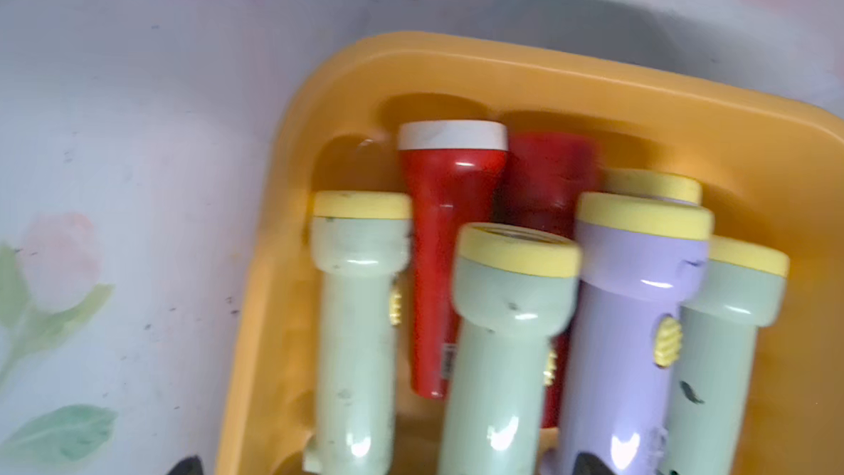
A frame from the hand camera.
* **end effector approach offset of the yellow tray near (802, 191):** 12.6 cm
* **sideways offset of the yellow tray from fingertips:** right 18.4 cm
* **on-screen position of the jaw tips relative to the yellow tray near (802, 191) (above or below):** below
